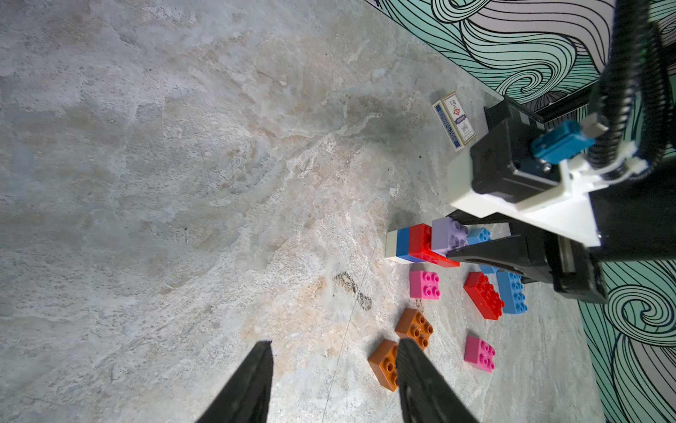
the lilac brick located at [449, 231] camera depth (cm) ... 24.7
gripper tip distance to the orange brick located at [414, 328] (cm) ... 21.2
the lilac brick located at [449, 231] horizontal offset from tool tip (cm) ... right: 12.1
